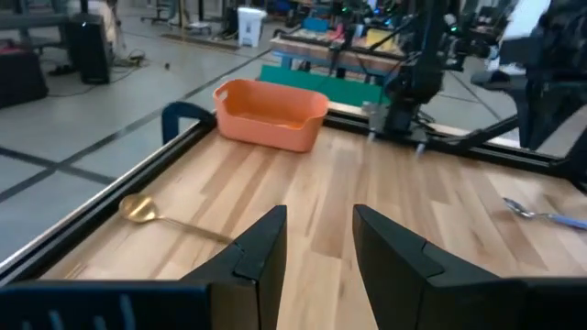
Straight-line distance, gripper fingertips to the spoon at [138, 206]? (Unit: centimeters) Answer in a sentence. The gap between the jaw tips and the spoon at [138, 206] is about 31.6 cm.
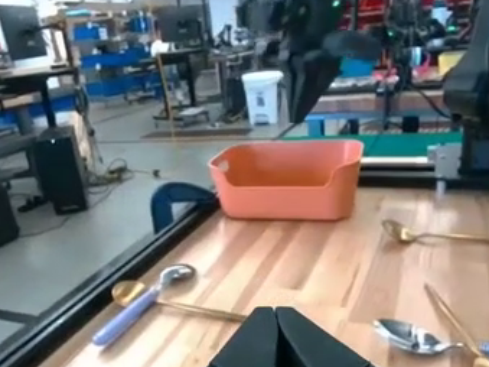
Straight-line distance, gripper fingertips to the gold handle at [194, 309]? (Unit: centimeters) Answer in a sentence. The gap between the jaw tips and the gold handle at [194, 309] is about 35.0 cm.
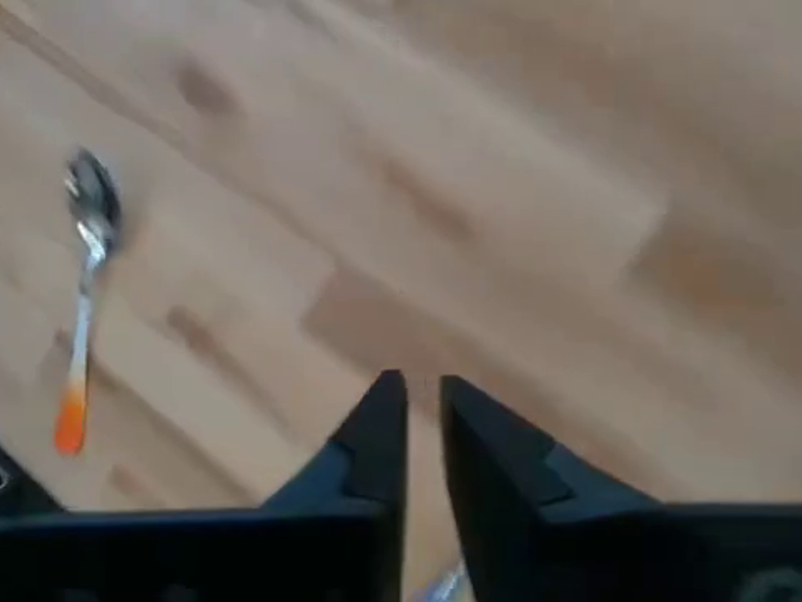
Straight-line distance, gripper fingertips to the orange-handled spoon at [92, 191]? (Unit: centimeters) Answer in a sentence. The gap between the jaw tips and the orange-handled spoon at [92, 191] is about 25.7 cm.
